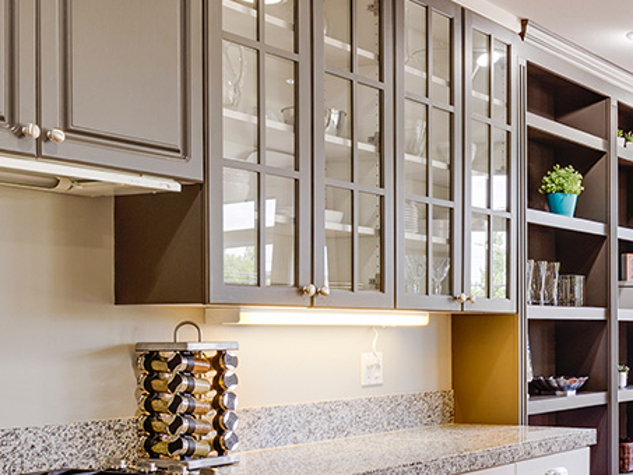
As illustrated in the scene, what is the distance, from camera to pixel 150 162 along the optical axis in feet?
8.77

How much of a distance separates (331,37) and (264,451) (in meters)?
1.24

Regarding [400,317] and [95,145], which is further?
[400,317]

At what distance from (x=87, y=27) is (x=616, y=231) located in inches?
124

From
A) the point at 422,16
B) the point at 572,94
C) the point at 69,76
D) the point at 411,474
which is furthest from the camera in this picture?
the point at 572,94

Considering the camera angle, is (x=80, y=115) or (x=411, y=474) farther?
(x=411, y=474)

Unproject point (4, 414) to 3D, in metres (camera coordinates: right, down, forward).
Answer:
(-0.73, 0.41, 2.67)

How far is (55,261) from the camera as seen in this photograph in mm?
2846

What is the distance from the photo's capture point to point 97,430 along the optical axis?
9.53 feet

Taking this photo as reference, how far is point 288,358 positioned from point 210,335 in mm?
367

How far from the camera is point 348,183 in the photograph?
3.35 meters

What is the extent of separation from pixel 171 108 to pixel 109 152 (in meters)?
0.24

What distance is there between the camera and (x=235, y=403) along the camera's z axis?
120 inches

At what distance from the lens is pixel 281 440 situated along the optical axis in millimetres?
3497

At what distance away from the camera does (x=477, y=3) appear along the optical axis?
4.10 m

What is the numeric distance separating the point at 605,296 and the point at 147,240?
2.64 m

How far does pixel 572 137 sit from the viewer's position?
4.74 metres

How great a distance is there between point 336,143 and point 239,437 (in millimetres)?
910

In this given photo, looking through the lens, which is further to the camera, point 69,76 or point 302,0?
point 302,0

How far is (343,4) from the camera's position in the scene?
11.2ft

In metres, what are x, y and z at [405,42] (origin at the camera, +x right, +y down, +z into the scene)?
(0.29, -0.63, 3.71)

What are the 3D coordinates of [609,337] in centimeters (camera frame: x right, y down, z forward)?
(129, 44, 495)

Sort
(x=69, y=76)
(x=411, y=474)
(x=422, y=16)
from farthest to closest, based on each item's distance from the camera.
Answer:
1. (x=422, y=16)
2. (x=411, y=474)
3. (x=69, y=76)
